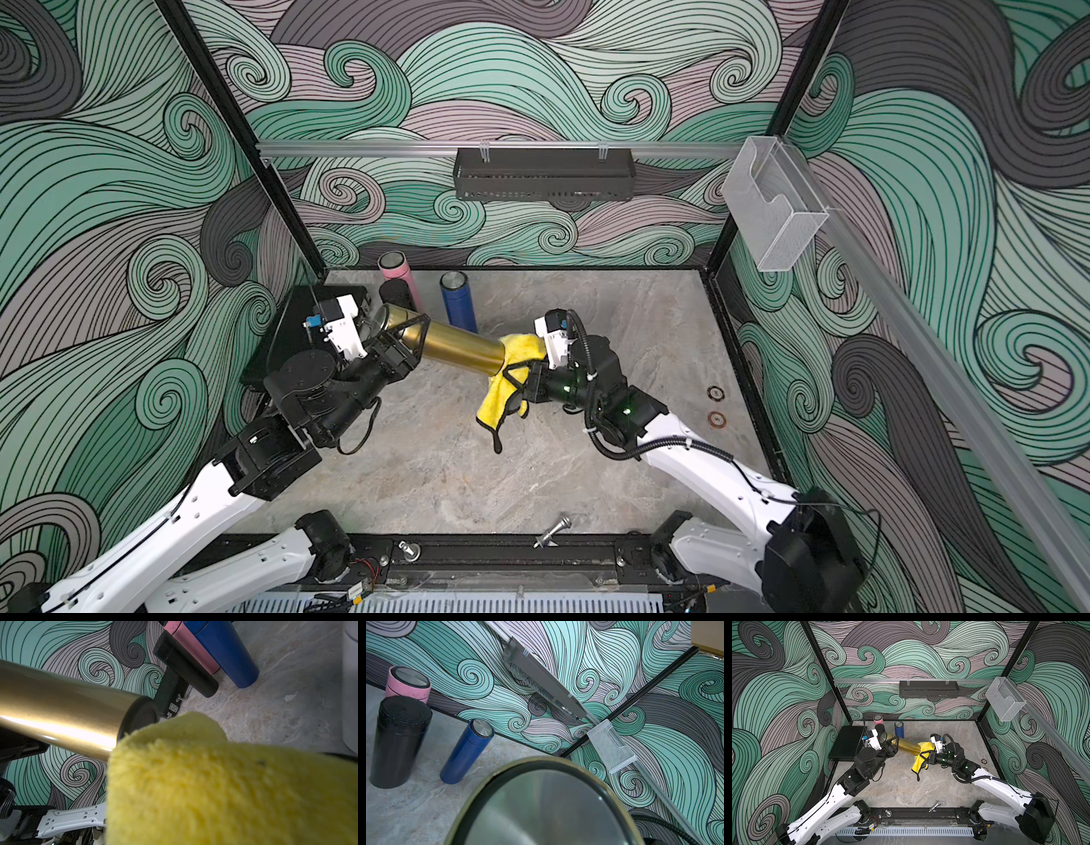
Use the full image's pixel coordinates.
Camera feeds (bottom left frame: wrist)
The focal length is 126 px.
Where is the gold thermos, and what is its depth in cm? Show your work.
Location: (58, 717)
Opposite edges: (64, 748), (81, 680)
Size in pixels = √((81 - 64)² + (748 - 680)²) = 70 px
Real size ≈ 5.7 cm
Distance = focal length · real size / size in pixels = 126 · 5.7 / 70 = 10.3 cm
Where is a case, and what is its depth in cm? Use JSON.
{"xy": [170, 692], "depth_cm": 56.6}
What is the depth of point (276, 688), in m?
0.290
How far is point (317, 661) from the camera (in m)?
0.249
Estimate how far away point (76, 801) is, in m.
0.615
